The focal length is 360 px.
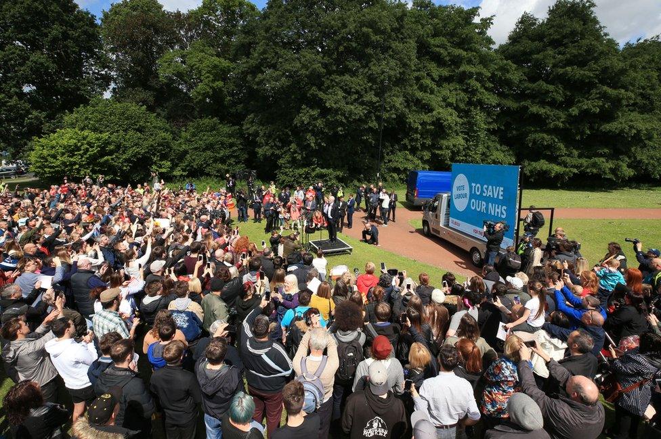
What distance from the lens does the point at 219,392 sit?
12.1 ft

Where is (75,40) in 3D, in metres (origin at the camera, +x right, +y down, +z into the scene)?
(-21.77, -15.33, 30.55)

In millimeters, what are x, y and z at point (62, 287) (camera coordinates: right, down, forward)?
(-4844, 1237, 6469)

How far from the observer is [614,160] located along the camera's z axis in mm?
34219

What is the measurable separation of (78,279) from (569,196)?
113 ft

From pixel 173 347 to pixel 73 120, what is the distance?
30602mm

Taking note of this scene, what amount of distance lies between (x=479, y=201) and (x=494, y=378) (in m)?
9.00

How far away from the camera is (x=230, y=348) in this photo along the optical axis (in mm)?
4156

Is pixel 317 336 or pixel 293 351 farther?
pixel 293 351

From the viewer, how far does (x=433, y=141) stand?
1326 inches

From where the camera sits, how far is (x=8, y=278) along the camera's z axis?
621 centimetres

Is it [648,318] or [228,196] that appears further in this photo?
[228,196]

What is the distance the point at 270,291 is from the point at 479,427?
367cm

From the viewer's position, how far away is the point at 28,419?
3113 mm

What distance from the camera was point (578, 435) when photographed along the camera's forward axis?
3.21 meters

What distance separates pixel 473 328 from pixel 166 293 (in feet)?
14.1

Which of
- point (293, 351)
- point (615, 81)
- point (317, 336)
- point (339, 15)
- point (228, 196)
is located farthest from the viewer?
point (615, 81)

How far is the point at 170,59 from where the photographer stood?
32.4 metres

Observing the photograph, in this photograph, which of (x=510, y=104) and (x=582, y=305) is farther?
(x=510, y=104)

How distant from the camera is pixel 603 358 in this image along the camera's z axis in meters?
5.07

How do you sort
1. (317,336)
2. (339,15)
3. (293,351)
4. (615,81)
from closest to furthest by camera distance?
(317,336) < (293,351) < (339,15) < (615,81)

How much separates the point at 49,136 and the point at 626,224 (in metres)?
37.5

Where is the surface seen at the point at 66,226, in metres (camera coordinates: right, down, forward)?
(-7.98, 0.20, 10.79)
